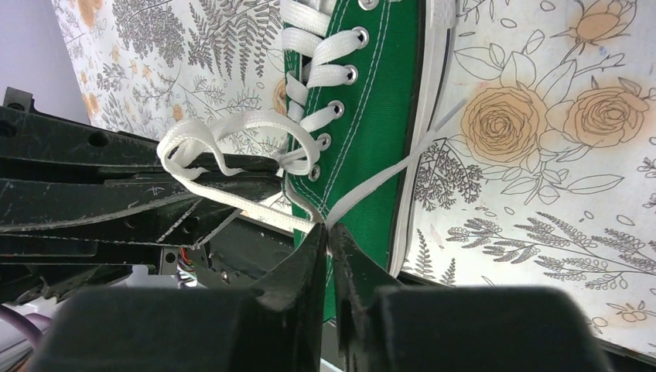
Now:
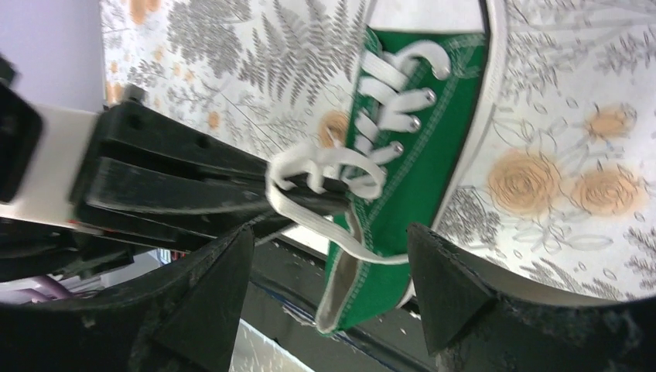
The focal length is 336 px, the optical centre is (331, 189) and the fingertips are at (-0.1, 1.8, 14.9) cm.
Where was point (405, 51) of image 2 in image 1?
out of view
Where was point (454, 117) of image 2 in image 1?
[397, 55]
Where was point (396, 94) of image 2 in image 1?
[322, 42]
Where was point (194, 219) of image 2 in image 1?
[110, 229]
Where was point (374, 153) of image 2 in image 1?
[305, 118]
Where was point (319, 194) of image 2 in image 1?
[232, 176]
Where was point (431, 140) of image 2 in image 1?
[374, 90]
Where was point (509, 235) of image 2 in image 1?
[496, 189]
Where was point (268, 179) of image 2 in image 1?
[166, 168]
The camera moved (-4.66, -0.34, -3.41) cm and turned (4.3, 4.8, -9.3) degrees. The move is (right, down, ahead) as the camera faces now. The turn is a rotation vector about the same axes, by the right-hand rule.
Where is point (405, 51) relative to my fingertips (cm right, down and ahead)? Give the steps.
Same point in image 1: out of view, so can't triangulate
Estimated depth ≈ 19.4 cm
Right of the camera = (x - centre x) · depth / focal length = (405 - 331) · 19.4 / 336 = 4.3 cm
Down from the camera = (y - centre y) · depth / focal length = (51 - 189) · 19.4 / 336 = -8.0 cm
From the fingertips = (right, down, depth) - fingertips = (4.3, -8.0, 19.4) - (-0.1, 1.8, 14.9) = (4.4, -9.8, 4.5) cm
Is that point where the fingertips would close? no
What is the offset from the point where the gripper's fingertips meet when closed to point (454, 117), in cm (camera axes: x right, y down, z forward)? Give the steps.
Same point in image 1: (397, 55)
Lens distortion: small
Without the rotation = (397, 55) rotated by (-4.3, -4.8, 9.3) degrees = (385, 95)
Disparity in x = 385 - 454 = -69 px
Pixels from centre = 385 - 331 = 54 px
Depth = (focal length · move right - pixels from centre · move ahead) / disparity = (336 · (-4.66) - 54 · (-3.41)) / (-69) = (-1565.76 - (-184.14)) / (-69) = -1381.62 / (-69) = 20.0 cm
Right of the camera = (x - centre x) · depth / focal length = (454 - 331) · 20.0 / 336 = 7.3 cm
Down from the camera = (y - centre y) · depth / focal length = (117 - 189) · 20.0 / 336 = -4.3 cm
From the fingertips = (right, down, depth) - fingertips = (7.3, -4.3, 20.0) - (-0.1, 1.8, 14.9) = (7.4, -6.1, 5.1) cm
Is that point where the fingertips would close? no
